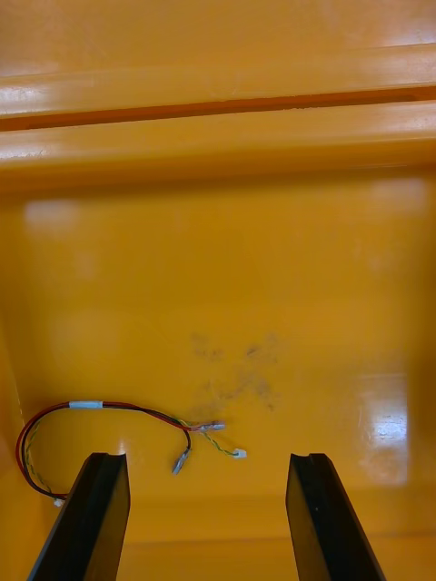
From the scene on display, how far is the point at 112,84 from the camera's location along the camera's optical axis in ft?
0.460

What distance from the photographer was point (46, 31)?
195mm

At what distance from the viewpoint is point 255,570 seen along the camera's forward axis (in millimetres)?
256

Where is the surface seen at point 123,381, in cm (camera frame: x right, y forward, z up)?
(-5.9, 24.1, -6.2)

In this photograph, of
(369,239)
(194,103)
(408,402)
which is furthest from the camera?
(408,402)

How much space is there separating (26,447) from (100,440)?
0.177 ft

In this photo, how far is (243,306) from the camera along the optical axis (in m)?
0.229

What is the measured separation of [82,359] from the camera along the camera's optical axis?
0.781ft

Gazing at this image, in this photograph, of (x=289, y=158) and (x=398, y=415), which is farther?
(x=398, y=415)

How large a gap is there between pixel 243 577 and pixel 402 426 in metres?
0.156

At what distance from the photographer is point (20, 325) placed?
9.20 inches

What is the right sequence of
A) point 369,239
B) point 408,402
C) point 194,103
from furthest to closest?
1. point 408,402
2. point 369,239
3. point 194,103

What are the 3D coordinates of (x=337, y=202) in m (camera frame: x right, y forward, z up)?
(0.076, 0.214, 0.052)

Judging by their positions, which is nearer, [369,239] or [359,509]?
[369,239]

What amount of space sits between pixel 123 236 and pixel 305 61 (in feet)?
0.439

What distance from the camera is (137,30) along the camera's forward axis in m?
0.194

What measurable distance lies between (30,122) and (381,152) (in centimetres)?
15.1

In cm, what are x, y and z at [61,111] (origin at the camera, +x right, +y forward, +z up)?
(-6.0, 14.3, 7.2)

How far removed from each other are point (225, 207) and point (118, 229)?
0.066 m

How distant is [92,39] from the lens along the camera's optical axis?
19.6cm

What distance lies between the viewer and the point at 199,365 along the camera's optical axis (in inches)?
9.36

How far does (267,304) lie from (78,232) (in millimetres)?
125

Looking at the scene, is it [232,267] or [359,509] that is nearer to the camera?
[232,267]
